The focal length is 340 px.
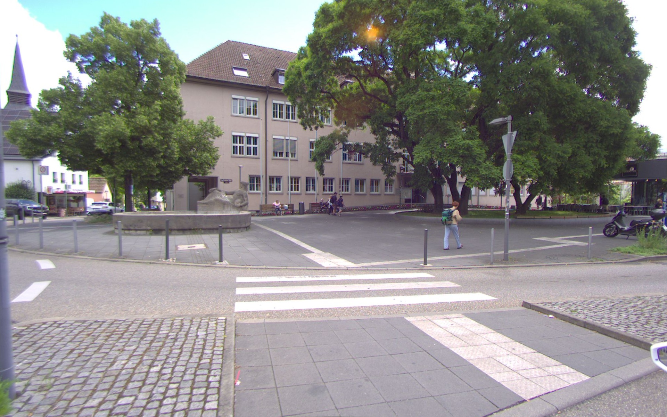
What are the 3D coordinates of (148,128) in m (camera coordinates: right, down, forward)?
(-10.66, -4.51, 19.47)

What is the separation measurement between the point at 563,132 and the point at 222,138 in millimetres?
25871

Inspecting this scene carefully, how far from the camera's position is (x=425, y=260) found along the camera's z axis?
9.37 metres

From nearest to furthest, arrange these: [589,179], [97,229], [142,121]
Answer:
[97,229]
[142,121]
[589,179]

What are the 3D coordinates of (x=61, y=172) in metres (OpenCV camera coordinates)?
(-33.92, -4.54, 42.27)

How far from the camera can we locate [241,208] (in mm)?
16006

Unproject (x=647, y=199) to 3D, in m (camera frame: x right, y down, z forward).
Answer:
(28.41, -1.03, 31.22)

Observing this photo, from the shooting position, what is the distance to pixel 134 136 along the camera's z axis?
68.4ft

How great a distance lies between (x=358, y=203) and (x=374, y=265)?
28.2 metres

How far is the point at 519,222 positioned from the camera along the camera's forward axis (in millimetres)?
18977

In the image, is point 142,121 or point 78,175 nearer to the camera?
point 142,121

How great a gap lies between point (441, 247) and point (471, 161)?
24.1ft

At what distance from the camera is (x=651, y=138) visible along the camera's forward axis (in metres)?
24.2

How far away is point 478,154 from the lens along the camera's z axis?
16.7 m

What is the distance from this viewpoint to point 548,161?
54.5 ft

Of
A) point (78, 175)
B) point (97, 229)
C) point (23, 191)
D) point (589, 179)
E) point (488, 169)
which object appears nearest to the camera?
point (97, 229)

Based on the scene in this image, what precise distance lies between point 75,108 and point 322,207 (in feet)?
62.7

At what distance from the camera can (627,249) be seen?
11099mm

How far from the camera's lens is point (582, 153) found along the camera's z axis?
17.3 m

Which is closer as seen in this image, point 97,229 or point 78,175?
point 97,229

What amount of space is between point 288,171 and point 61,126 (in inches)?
716

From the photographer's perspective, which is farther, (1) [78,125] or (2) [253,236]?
(1) [78,125]

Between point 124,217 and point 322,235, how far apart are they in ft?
25.1
